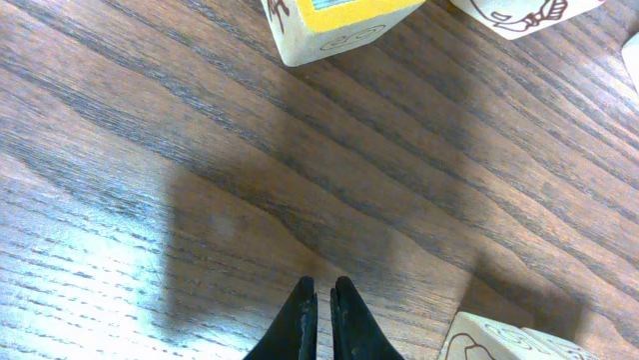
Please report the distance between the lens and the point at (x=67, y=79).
About 8.1 cm.
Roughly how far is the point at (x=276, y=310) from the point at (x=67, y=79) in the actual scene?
About 8.5 cm.
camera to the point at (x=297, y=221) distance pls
About 9.9 cm.
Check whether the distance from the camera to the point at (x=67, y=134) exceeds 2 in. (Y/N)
Y.
